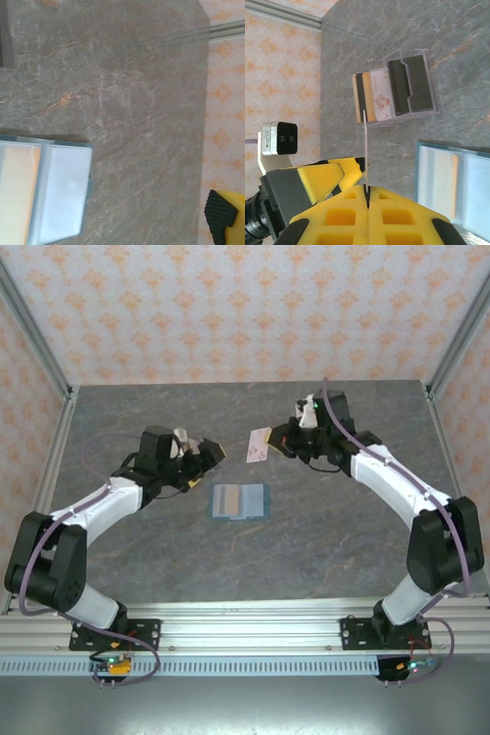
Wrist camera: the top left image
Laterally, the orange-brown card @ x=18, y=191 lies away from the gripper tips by 7 cm to the left.
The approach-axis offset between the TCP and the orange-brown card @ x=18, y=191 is 8 cm.
